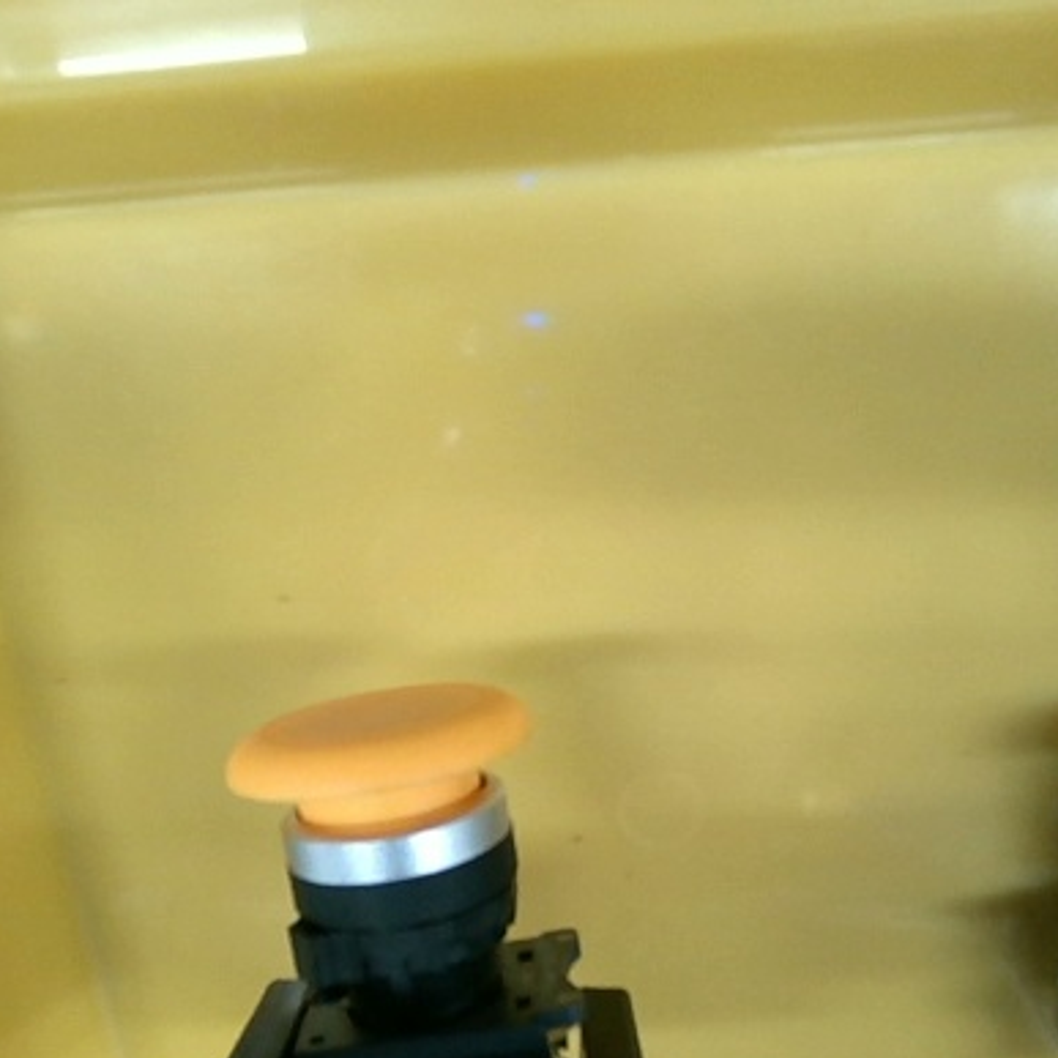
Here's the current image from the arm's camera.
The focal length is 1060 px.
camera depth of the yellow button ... 13.0 cm
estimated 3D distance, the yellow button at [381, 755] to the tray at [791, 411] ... 8.7 cm
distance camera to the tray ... 16.8 cm
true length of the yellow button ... 3.6 cm
